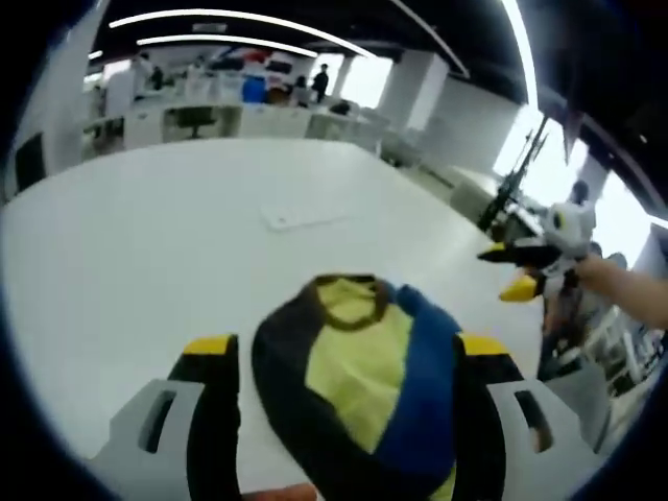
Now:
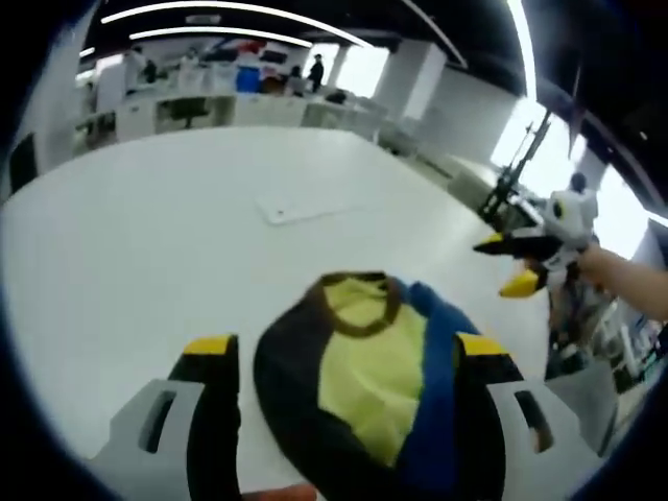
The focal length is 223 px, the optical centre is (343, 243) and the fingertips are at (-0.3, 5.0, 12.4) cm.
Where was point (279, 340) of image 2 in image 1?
[275, 330]
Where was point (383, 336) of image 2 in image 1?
[370, 332]
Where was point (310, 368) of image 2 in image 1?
[301, 356]
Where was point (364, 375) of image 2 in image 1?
[351, 365]
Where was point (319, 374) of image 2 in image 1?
[308, 359]
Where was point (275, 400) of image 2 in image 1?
[269, 382]
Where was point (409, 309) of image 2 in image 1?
[396, 309]
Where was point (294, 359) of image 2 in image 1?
[288, 347]
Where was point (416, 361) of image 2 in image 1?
[400, 356]
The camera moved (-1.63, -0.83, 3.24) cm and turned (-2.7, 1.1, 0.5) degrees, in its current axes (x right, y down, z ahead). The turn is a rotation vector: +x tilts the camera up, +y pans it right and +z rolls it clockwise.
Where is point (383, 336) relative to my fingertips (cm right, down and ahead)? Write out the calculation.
Match in image 1: (370, 332)
Lens distortion: too large to triangulate
Depth by eye: about 25.1 cm
Right of the camera: about 4.9 cm
Down from the camera: about 11.3 cm
From the fingertips = (right, down, depth) - fingertips = (4.9, 11.3, 25.1) - (-0.3, 5.0, 12.4) = (5.2, 6.3, 12.7) cm
Would the fingertips close on that exact spot? no
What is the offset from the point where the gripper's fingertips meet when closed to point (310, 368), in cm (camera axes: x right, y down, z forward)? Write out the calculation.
Match in image 1: (301, 356)
Lens distortion: too large to triangulate
Depth by eye: about 17.8 cm
Right of the camera: about -3.0 cm
Down from the camera: about 11.4 cm
From the fingertips = (right, down, depth) - fingertips = (-3.0, 11.4, 17.8) - (-0.3, 5.0, 12.4) = (-2.7, 6.4, 5.4) cm
Would the fingertips close on that exact spot? no
